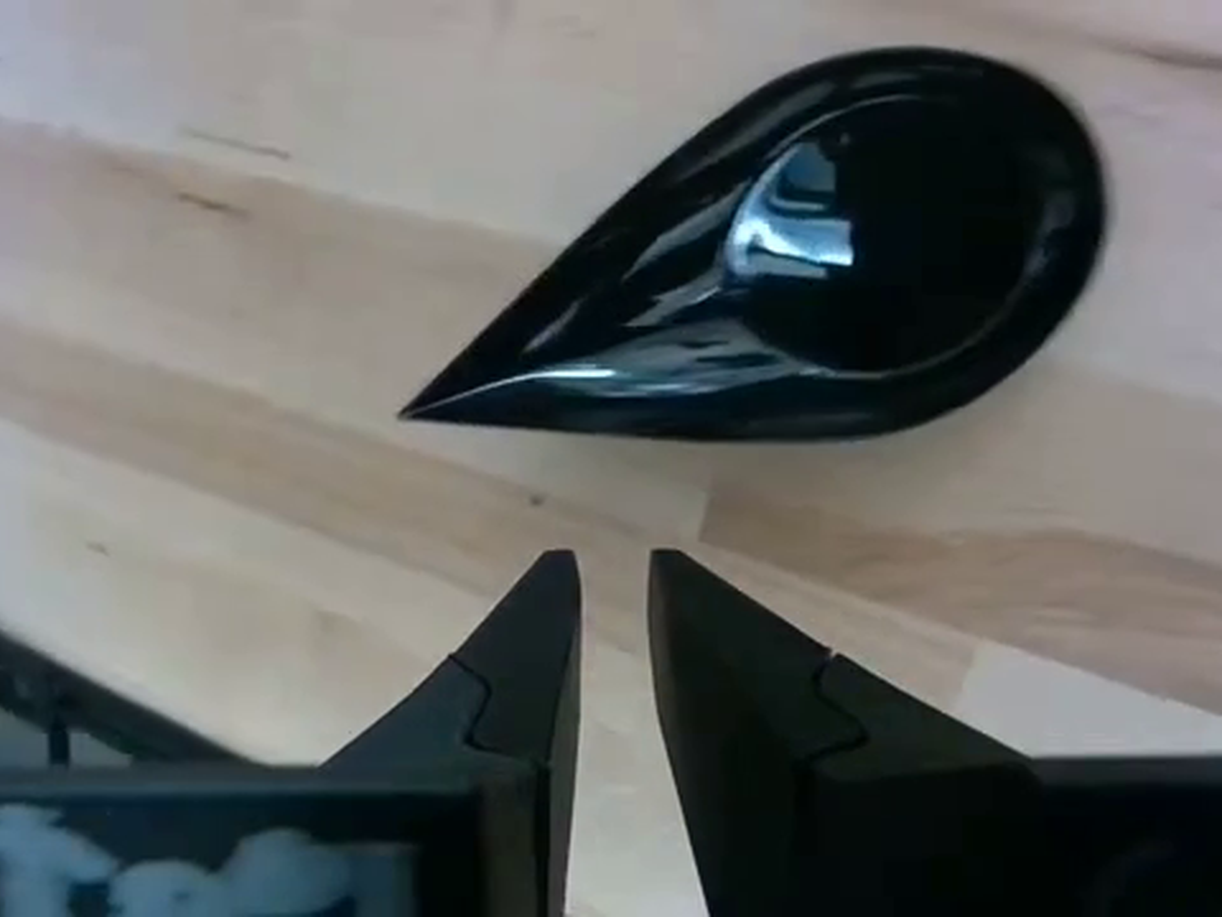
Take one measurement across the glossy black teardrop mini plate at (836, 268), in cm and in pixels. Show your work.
Real span ≈ 4.6 cm
Edge pixels: (665, 163), (862, 433)
Apparent span = √((862 − 665)² + (433 − 163)²) = 334 px
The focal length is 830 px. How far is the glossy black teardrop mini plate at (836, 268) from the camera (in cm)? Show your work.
Depth = focal length × real span ÷ apparent span = 830 × 4.6 ÷ 334 = 11.4 cm
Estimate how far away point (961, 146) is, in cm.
10.5
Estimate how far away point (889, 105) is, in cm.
10.6
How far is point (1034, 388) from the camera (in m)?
0.117
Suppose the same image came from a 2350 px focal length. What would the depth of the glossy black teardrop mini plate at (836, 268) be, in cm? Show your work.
Depth = focal length × real span ÷ apparent span = 2350 × 4.6 ÷ 334 = 32.4 cm
